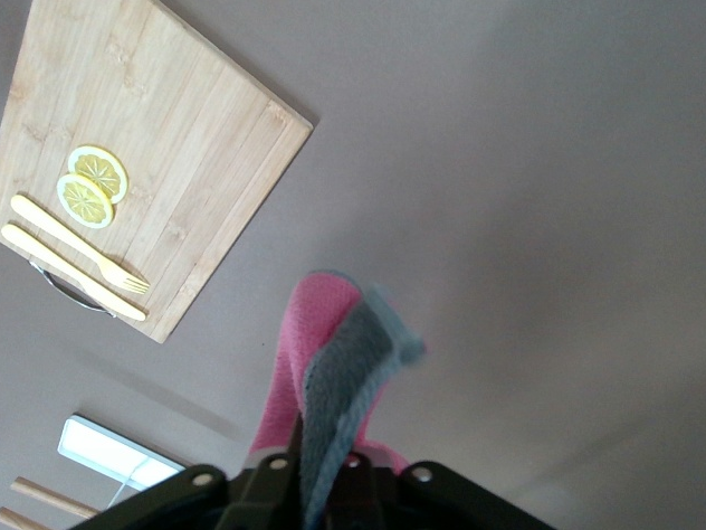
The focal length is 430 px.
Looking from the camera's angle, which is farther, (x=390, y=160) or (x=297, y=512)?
(x=390, y=160)

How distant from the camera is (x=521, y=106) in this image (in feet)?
1.12

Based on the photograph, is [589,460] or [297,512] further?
[589,460]

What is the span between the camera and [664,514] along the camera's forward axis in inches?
21.49

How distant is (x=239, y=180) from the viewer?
1.305 ft

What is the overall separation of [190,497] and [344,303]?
0.08m

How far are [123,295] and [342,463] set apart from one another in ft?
1.53

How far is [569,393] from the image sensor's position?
1.560ft

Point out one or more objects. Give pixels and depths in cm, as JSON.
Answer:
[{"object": "cloth", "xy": [330, 356], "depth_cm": 12.8}]

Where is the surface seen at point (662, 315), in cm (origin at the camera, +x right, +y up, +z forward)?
(29.9, -4.9, 41.1)

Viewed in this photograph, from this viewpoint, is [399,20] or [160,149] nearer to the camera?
[399,20]

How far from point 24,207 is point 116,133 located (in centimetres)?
15.4

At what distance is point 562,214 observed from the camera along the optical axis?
379 millimetres

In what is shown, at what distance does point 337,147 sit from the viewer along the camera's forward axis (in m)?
0.38

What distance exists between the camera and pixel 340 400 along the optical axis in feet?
0.38

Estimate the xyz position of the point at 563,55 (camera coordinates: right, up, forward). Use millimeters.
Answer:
(157, 156, 320)

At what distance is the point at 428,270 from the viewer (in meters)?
0.43

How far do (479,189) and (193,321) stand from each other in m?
0.35
